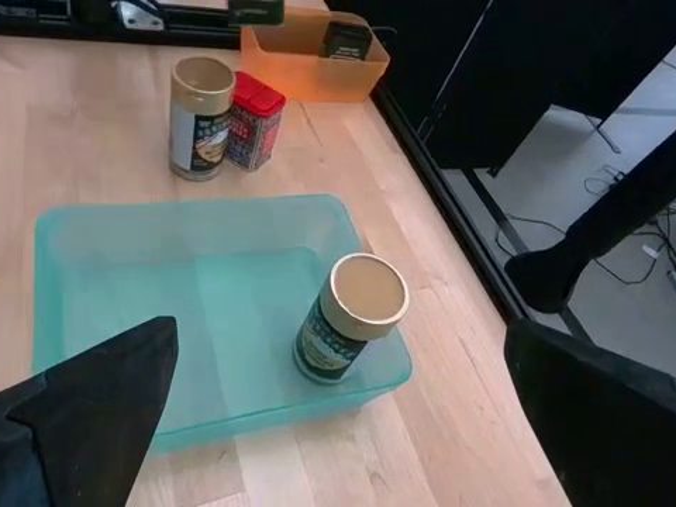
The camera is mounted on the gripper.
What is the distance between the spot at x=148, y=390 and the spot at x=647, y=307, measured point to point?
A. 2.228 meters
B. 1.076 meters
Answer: A. 2.228 meters
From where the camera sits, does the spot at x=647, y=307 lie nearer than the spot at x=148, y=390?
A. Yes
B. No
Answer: B. No
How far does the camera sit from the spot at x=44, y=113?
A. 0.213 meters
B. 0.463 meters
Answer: B. 0.463 meters
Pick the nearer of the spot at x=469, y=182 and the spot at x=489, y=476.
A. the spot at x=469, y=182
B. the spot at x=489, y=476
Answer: B. the spot at x=489, y=476
